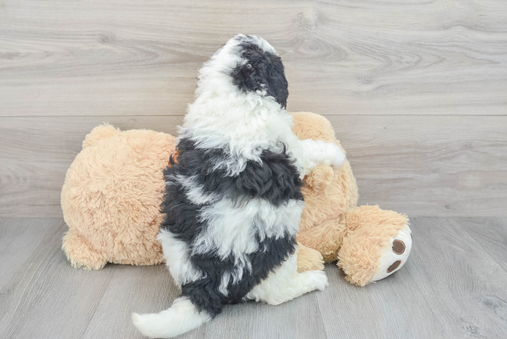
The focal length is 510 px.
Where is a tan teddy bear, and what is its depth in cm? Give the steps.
Location: (136, 197)
Edge pixels: (61, 190), (408, 229)
Size in pixels = √((408 − 61)² + (229 − 190)²) = 349 px
Actual size ≈ 54.0 cm
Distance from the camera = focal length × actual size / size in pixels = 510 × 54.0 / 349 = 78.9 cm
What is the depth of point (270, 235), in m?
0.661
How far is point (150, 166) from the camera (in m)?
0.788
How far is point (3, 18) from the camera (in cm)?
83.7
